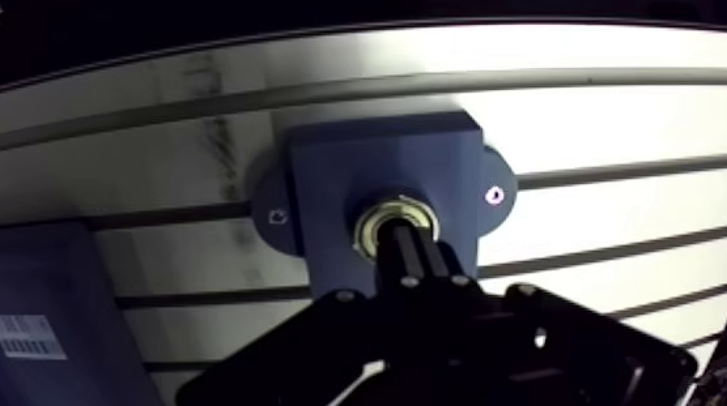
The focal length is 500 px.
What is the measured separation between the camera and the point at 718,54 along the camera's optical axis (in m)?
0.205

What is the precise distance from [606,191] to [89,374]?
1.023ft

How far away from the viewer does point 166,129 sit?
0.665 ft

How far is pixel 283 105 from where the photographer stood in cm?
20.5

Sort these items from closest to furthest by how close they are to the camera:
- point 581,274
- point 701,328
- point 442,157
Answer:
point 442,157
point 581,274
point 701,328

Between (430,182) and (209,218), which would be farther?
(209,218)

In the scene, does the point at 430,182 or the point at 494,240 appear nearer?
the point at 430,182

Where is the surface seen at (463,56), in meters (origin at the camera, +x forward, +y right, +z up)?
(0.199, 0.042, 0.060)

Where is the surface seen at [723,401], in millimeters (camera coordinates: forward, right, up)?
(1720, 1661, -895)

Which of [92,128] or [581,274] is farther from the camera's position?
[581,274]

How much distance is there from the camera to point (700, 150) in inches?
9.05

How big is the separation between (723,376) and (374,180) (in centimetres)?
242.2

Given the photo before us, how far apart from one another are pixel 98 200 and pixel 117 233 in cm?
1.9

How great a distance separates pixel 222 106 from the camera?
0.671 feet

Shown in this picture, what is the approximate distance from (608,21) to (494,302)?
149 mm

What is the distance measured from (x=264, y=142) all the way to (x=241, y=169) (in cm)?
1.6

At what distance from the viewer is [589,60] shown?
20.3 cm

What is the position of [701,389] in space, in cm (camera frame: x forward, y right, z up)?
(177.0, 153.9, -83.3)

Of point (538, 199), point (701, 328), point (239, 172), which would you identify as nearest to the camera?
point (239, 172)

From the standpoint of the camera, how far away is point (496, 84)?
21.0 centimetres

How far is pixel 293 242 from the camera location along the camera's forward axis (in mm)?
222

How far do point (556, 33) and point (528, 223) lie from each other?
3.70 inches

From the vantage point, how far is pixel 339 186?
0.195 meters
